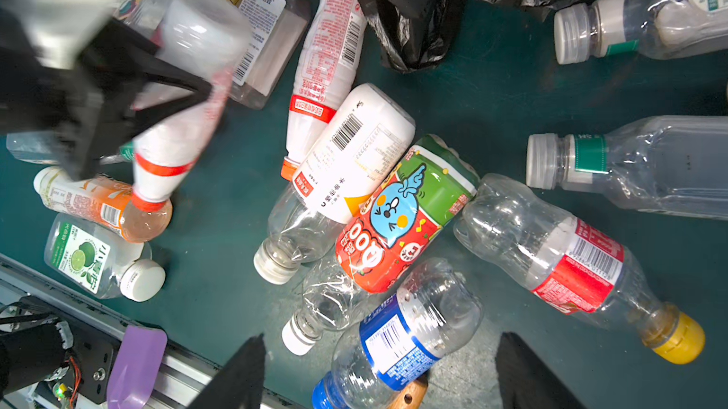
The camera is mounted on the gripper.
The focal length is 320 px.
- Looking across the image horizontally, which side of the gripper fingers is the white-labelled bottle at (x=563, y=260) on?
Options: left | right
- right
- Seen from the wrist camera, is moving the red-and-green cartoon label at (x=428, y=189) toward the red label at (x=579, y=283) a move to the right or to the left?
Options: right | left
- right
- relative to the red-and-green cartoon label at (x=428, y=189), is the red label at (x=579, y=283) down or up in the photo
Options: up | down
- down
